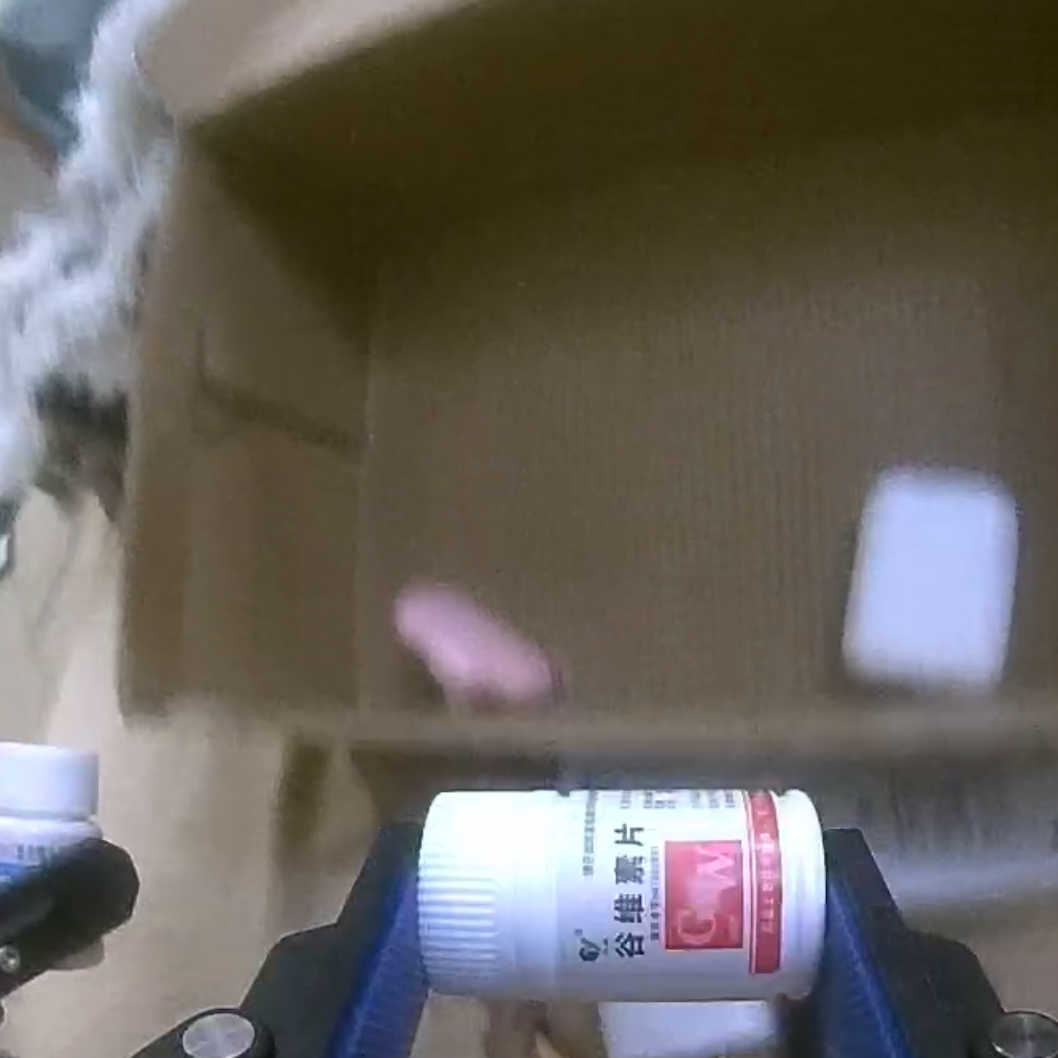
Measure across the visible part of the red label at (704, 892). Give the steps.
Physical span ~ 1.2 cm
Opposite edges: (704, 840), (704, 949)
Span in pixels = 949 - 840 = 109 px
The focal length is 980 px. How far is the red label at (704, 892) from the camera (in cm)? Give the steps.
Distance from the camera = focal length * physical span / span in pixels = 980 * 1.2 / 109 = 10.8 cm
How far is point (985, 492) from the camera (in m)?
0.236
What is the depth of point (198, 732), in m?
0.342
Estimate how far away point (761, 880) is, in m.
0.105
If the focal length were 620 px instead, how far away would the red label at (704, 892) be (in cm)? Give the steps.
Distance from the camera = focal length * physical span / span in pixels = 620 * 1.2 / 109 = 6.8 cm
